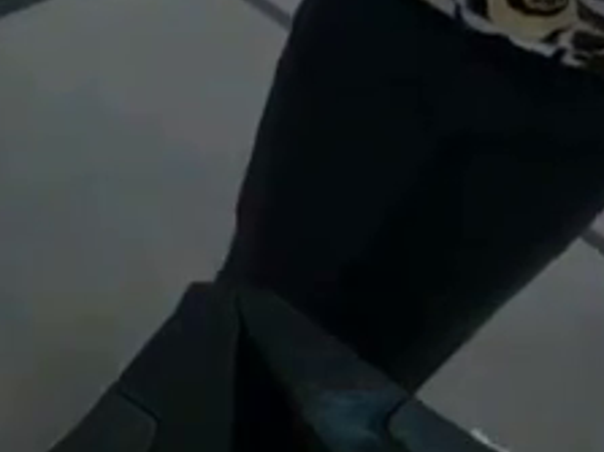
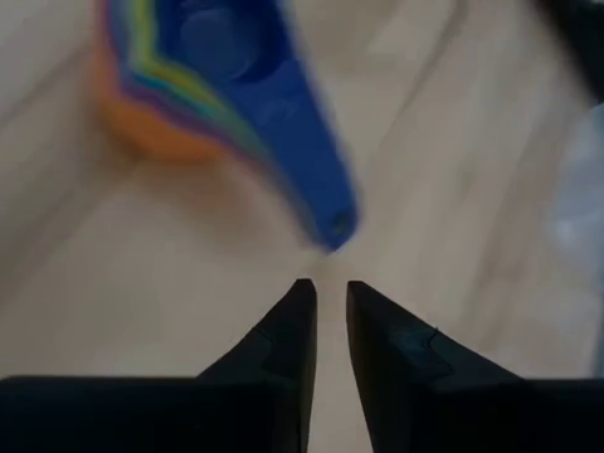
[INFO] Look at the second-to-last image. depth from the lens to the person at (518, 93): 2.4 ft.
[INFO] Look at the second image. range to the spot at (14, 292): 0.5 ft.
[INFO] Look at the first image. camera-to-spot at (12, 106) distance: 5.9 ft.
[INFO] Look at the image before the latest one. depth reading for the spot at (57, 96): 6.2 ft.
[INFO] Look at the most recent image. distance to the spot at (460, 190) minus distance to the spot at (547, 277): -0.2 ft.
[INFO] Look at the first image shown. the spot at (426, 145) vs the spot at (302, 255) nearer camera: The spot at (426, 145).
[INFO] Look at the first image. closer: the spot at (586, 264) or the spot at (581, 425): The spot at (581, 425).
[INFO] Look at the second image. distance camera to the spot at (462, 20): 1.1 ft.
